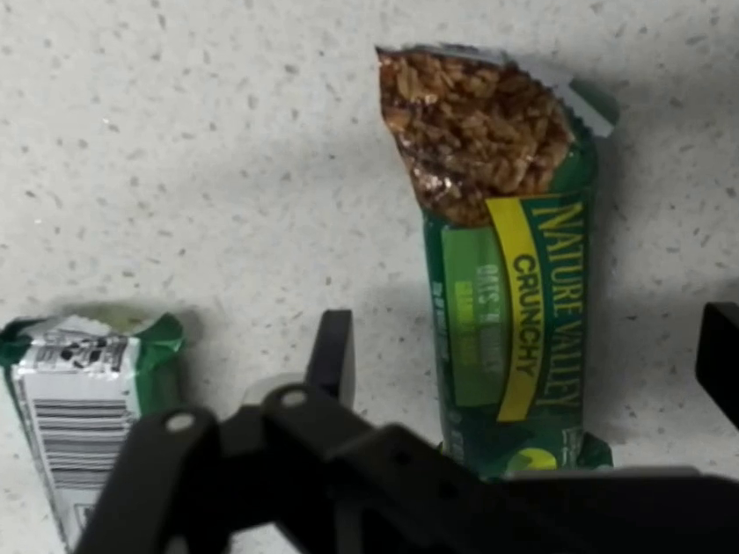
**Which is farther away in this picture, the surface at (443, 526) or the surface at (154, 117)?**
the surface at (154, 117)

**Which is farther away in this picture, the shiny plastic wrapper at (511, 319) or the surface at (608, 499)?**
the shiny plastic wrapper at (511, 319)

**Has the surface at (375, 98) got more than 390 millimetres of space between it and the camera? Reply YES or NO.**
NO

**Can you tell how far the surface at (650, 211) is from the camera?**
approximately 170 millimetres

**Check whether the distance from the camera to the surface at (71, 78) is below 300 millimetres. Reply YES or NO.**
YES

